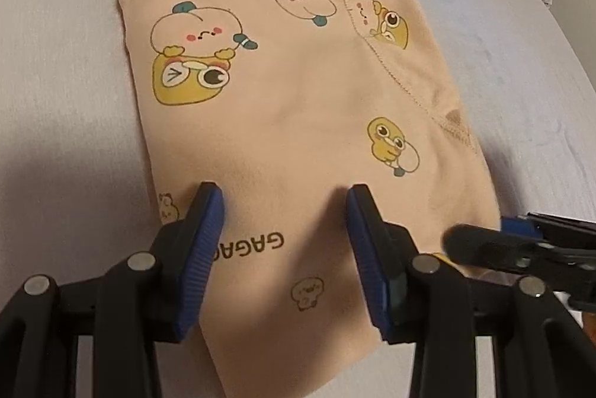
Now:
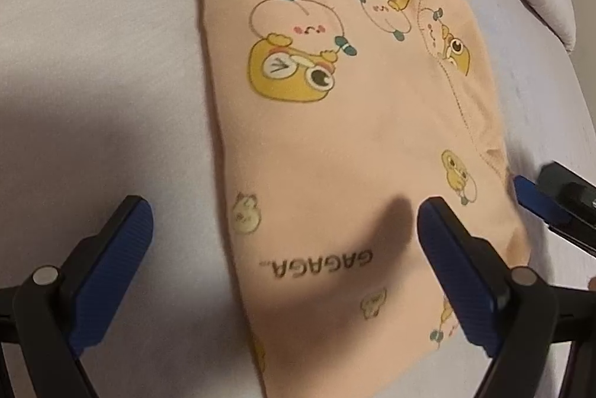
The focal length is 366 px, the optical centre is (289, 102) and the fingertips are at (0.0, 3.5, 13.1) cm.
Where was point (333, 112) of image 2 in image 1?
[228, 106]
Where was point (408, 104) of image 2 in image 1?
[328, 86]
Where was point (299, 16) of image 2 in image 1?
[193, 25]
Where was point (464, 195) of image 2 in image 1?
[399, 165]
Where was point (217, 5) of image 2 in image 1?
[130, 31]
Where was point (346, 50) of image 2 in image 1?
[245, 45]
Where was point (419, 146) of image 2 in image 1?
[336, 124]
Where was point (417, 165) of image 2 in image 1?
[332, 143]
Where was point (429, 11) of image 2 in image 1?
out of view
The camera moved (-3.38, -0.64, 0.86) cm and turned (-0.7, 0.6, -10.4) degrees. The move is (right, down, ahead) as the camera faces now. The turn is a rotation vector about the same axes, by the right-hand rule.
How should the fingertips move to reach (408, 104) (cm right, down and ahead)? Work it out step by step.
In image 1: (328, 86)
Lens distortion: small
Corrected for the turn = (328, 86) rotated by (0.7, -0.6, 10.4) degrees = (327, 89)
Shift in x = 327 - 408 = -81 px
Pixels from centre = 327 - 289 = 38 px
Depth = (focal length · move right - pixels from centre · move ahead) / shift = (366 · (-3.38) - 38 · 0.86) / (-81) = (-1237.08 - 32.68) / (-81) = -1269.76 / (-81) = 15.7 cm
Right of the camera ≈ 5.3 cm
Down from the camera ≈ 0.1 cm
Offset = (right, down, depth) - fingertips = (5.3, 0.1, 15.7) - (0.0, 3.5, 13.1) = (5.3, -3.4, 2.6) cm
Between the fingers? no
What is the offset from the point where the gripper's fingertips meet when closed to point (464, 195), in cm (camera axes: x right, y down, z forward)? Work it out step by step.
In image 1: (399, 165)
Lens distortion: too large to triangulate
Estimated depth ≈ 14.8 cm
Right of the camera ≈ 7.9 cm
Down from the camera ≈ 4.2 cm
Offset = (right, down, depth) - fingertips = (7.9, 4.2, 14.8) - (0.0, 3.5, 13.1) = (7.9, 0.7, 1.7) cm
Between the fingers? no
